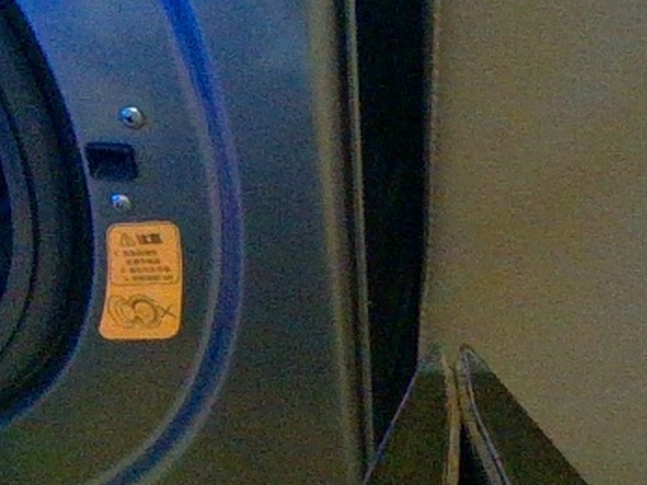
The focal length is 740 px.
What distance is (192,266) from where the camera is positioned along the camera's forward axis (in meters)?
0.301

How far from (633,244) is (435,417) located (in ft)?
0.728

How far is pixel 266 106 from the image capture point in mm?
255

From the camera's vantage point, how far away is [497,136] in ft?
0.861

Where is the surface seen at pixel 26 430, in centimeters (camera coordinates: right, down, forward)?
(-14.7, 9.3, 38.2)

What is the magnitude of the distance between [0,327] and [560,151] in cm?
26.0

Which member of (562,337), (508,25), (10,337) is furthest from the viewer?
(10,337)

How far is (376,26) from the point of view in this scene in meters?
0.261

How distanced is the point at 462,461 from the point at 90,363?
288 millimetres

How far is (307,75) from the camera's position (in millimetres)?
246

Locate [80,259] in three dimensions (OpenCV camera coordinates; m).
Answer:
(-0.100, 0.007, 0.314)

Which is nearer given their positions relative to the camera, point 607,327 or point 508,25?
point 508,25

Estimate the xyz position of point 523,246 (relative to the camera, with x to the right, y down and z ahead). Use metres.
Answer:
(0.079, 0.001, 0.287)

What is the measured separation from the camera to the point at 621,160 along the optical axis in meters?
0.258

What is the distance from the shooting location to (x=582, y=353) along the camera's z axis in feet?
1.027

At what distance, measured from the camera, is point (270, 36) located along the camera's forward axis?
9.45 inches

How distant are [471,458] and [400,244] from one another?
0.231m

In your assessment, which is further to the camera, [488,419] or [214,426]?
[214,426]

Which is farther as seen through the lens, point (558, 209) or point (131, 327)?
point (131, 327)

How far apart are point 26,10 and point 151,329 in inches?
5.52

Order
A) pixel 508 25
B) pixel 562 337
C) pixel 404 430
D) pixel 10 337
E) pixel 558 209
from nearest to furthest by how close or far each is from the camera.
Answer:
1. pixel 404 430
2. pixel 508 25
3. pixel 558 209
4. pixel 562 337
5. pixel 10 337

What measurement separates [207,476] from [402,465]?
0.312m

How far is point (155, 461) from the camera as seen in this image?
0.370 metres
